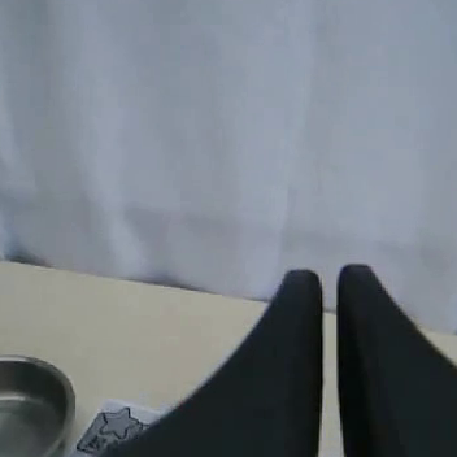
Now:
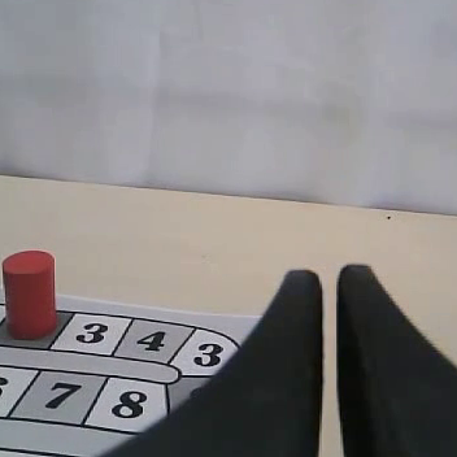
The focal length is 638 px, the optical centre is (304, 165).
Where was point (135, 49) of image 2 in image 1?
[269, 203]
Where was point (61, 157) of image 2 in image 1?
[207, 274]
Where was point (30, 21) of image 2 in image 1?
[190, 179]
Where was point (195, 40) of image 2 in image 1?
[316, 199]
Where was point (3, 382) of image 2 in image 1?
out of view
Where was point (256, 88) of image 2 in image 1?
[364, 236]
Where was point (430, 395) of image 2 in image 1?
on the gripper
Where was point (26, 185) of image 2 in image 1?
[181, 295]
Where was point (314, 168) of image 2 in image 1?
[411, 297]
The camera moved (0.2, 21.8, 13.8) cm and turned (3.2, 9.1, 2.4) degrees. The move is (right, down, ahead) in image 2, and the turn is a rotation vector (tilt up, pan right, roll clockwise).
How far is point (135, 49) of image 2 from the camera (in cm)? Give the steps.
Same point in image 1: (269, 203)
Lens distortion: small
Corrected for the turn = (269, 203) rotated by (-3.2, -9.1, -2.4) degrees = (168, 244)
Shift in y = 244 − 49 = 195 px
Pixels from centre = 244 − 165 = 79 px
Depth = (focal length × move down − pixels from centre × move ahead) / shift = (638 × 21.8 − 79 × 13.8) / 195 = (13908.4 − 1090.2) / 195 = 12818.2 / 195 = 65.7 cm
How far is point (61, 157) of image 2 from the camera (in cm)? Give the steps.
Same point in image 1: (207, 274)
Lens distortion: small
Corrected for the turn = (207, 274) rotated by (-3.2, -9.1, -2.4) degrees = (104, 322)
Shift in y = 322 − 157 = 165 px
Pixels from centre = 322 − 165 = 157 px
Depth = (focal length × move down − pixels from centre × move ahead) / shift = (638 × 21.8 − 157 × 13.8) / 165 = (13908.4 − 2166.6) / 165 = 11741.8 / 165 = 71.2 cm
